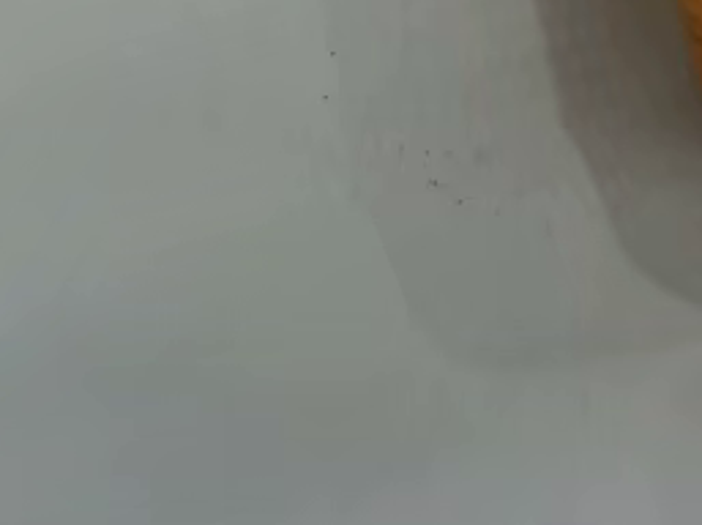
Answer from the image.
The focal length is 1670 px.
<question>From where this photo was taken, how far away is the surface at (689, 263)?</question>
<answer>Looking through the camera, the surface at (689, 263) is about 0.466 metres away.</answer>
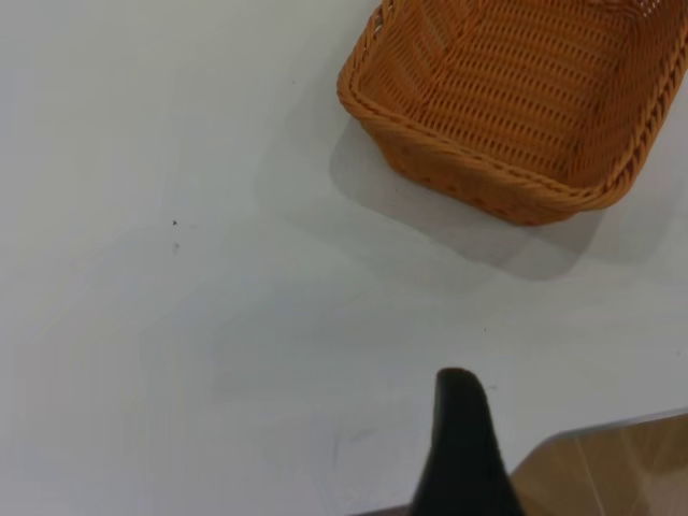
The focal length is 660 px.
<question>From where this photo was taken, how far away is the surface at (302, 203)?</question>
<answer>Looking through the camera, the surface at (302, 203) is about 0.500 metres away.</answer>
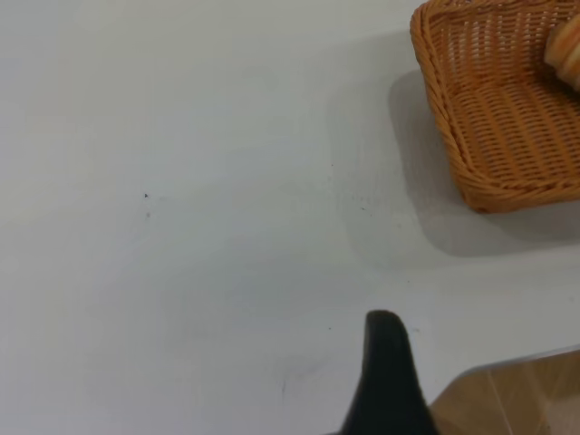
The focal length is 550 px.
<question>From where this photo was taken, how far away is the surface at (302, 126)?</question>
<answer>Looking through the camera, the surface at (302, 126) is about 0.526 metres away.</answer>
